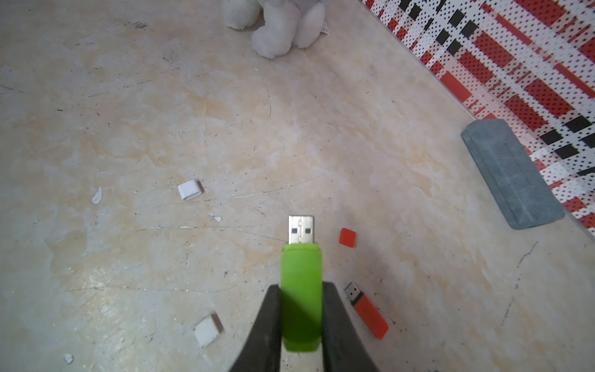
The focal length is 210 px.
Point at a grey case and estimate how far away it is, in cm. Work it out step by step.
Position in the image: (512, 174)
Endpoints: (489, 189), (531, 160)
Size in pixels = √((531 - 489)² + (189 - 160)²) = 51 px
Real size ≈ 7.3 cm
Distance = focal length × real size / size in pixels = 210 × 7.3 / 51 = 30.1 cm
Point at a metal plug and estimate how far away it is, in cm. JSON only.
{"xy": [301, 229], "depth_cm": 10.1}
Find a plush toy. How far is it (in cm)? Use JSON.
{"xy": [277, 26], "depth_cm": 30.2}
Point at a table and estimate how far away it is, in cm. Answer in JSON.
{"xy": [128, 128], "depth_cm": 24.5}
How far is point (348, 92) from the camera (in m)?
0.345
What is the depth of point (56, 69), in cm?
25.6
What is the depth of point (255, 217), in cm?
23.4
